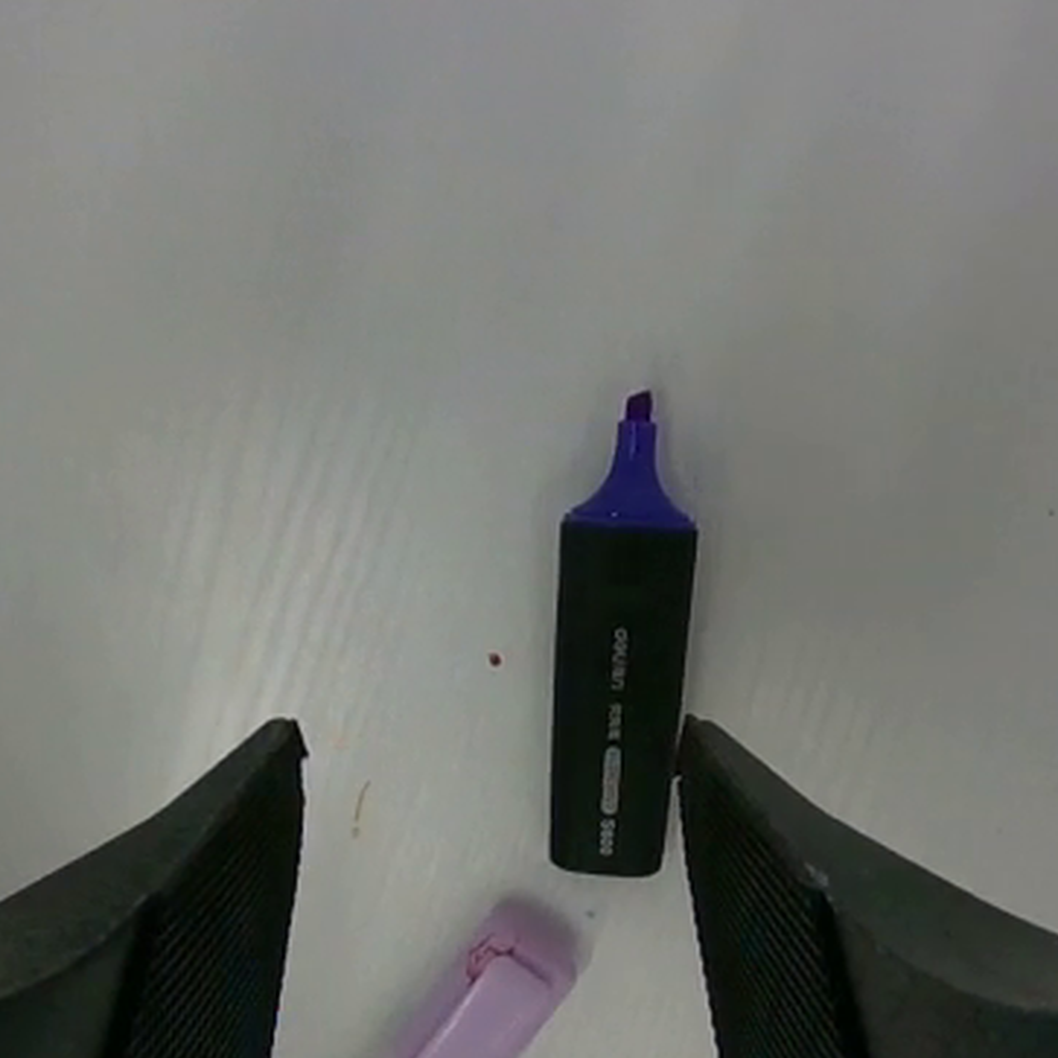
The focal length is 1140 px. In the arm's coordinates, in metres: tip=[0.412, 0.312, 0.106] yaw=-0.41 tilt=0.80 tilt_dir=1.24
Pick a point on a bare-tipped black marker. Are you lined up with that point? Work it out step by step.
Bare-tipped black marker: pixel (625, 689)
Spot straight below the gripper: (528, 653)
Error right in the image: about 0.020 m
Error up in the image: about -0.006 m
Image right, in the arm's axes = (cos(yaw), sin(yaw)) = (cos(-0.41), sin(-0.41)) = (0.917, -0.399)
Image up, in the arm's axes = (-sin(yaw), cos(yaw)) = (0.399, 0.917)
Move = error right * image right + error up * image up = 0.020 * (0.917, -0.399) + (-0.006) * (0.399, 0.917) = (0.016, -0.013) m
New position = tip + move = (0.412, 0.312) + (0.016, -0.013) = (0.428, 0.299) m
Distance to move = sqrt(0.016^2 + (-0.013)^2) = 0.021 m
Lined up (within 0.02 m)? 0.021 >= 0.02, so no
